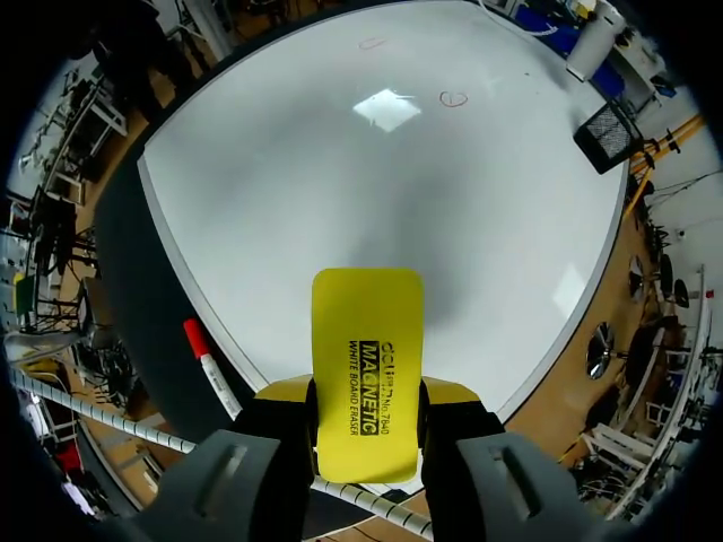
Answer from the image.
In this picture, how far from the camera is the whiteboard @ [340, 169]? Use centimetres. No need to be exact. Digits only.
19
depth from camera for the surface at [197, 316]
Use centimetres. No need to be exact. Digits only.
18
From this vantage point, how far off is the yellow eraser @ [367, 328]? Use centimetres. No need to be exact. Digits only.
9
The surface at [532, 403] nearer to the lens than the surface at [400, 412]? Write 1 for yes and 0 for no.
0
How far away does the surface at [282, 270] sit from the point where this was shot? Use centimetres. No need to be exact. Digits only.
18
How far off is the whiteboard @ [340, 169] from the surface at [532, 403]? Use centimetres. No need to be exact. Digits only.
30
Tell me the distance from the camera to the surface at [220, 115]. Use centimetres. No need to be exact. Digits only.
21
From this vantage point, how far off is the surface at [251, 234]? Use centimetres. No need to be exact. Digits only.
19
